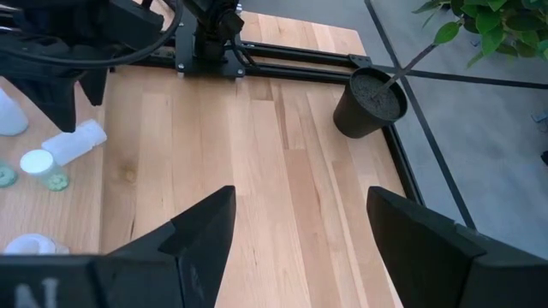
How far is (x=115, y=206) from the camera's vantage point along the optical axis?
0.376m

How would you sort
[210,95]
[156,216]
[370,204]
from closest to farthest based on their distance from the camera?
[370,204], [156,216], [210,95]

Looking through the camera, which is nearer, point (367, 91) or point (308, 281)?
point (308, 281)

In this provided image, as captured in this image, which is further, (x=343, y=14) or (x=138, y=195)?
(x=343, y=14)

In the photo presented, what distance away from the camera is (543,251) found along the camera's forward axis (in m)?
1.812

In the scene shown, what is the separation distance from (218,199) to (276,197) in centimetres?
37.4

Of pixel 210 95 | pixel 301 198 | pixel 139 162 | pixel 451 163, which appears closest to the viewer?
pixel 139 162

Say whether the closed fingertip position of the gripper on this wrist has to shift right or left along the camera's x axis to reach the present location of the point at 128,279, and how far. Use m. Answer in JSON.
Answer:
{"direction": "left", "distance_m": 0.034}

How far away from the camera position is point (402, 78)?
2242mm

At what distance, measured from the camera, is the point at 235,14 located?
0.432 m

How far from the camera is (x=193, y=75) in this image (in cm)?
51.9

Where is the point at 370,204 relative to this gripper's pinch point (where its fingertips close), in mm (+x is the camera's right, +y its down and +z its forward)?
(24, 0, -8)

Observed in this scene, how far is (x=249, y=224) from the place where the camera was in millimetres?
424

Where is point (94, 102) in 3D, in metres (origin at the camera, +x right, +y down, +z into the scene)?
(-0.224, -0.063, 0.332)

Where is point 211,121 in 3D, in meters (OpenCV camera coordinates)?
(-0.115, -0.056, 0.487)

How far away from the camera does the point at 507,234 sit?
1.787m

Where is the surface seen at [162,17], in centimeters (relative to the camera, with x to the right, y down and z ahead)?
(-11.6, -13.8, 27.5)

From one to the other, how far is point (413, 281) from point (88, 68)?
0.260m

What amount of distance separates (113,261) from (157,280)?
0.015 metres

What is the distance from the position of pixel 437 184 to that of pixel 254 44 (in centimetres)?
171.0

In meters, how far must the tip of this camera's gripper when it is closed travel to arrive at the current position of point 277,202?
0.352

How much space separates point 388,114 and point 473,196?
1.812 meters

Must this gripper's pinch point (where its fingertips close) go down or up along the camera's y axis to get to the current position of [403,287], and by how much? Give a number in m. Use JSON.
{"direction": "down", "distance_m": 0.021}

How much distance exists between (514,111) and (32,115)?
11.049ft

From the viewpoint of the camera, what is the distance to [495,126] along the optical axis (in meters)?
2.329

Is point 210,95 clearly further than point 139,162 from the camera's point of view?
Yes

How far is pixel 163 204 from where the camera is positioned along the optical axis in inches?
15.64
